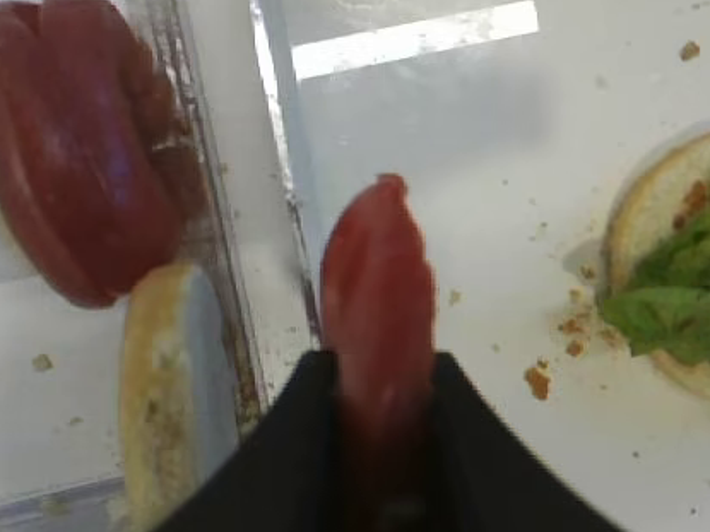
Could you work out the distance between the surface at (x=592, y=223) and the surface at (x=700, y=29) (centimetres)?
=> 7.2
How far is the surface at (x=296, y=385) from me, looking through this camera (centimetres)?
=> 10.5
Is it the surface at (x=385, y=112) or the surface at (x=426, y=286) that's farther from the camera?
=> surface at (x=385, y=112)
